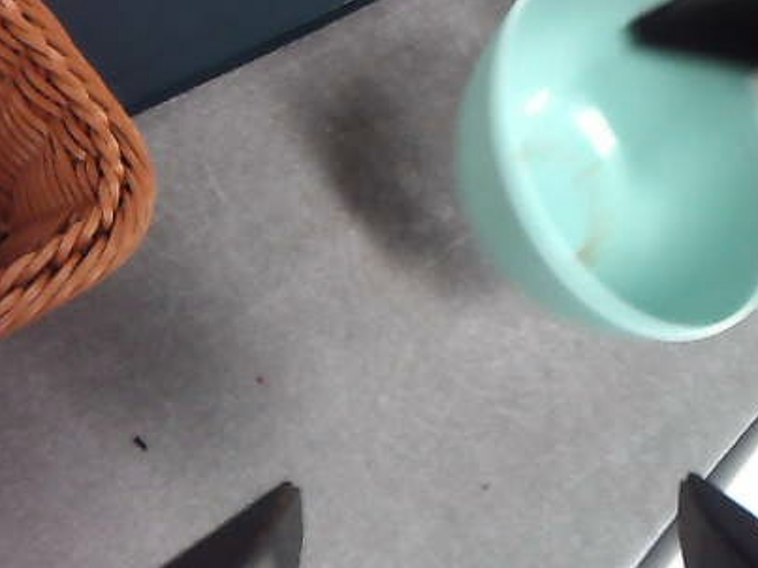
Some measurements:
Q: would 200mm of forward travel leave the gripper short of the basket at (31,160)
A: No.
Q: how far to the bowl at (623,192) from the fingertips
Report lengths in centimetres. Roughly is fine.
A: 24cm.
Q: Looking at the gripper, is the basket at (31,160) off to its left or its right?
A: Left.
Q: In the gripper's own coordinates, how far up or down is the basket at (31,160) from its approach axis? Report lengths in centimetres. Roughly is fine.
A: 2cm up.
